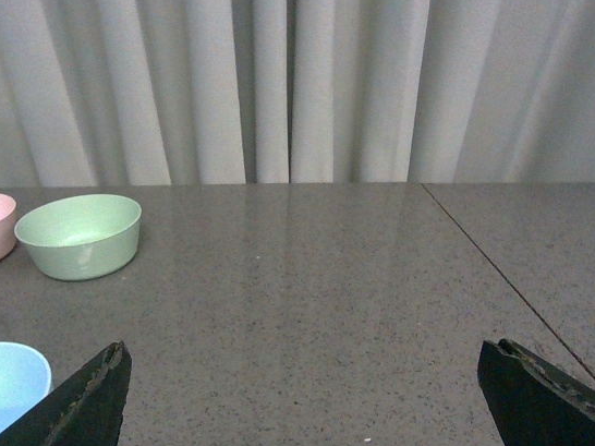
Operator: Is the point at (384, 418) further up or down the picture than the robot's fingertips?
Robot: down
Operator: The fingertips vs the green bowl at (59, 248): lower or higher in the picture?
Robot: lower
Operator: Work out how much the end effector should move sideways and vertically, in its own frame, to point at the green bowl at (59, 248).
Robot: 18.0cm to the left, then 11.2cm down
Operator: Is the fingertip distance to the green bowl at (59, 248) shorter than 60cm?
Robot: yes
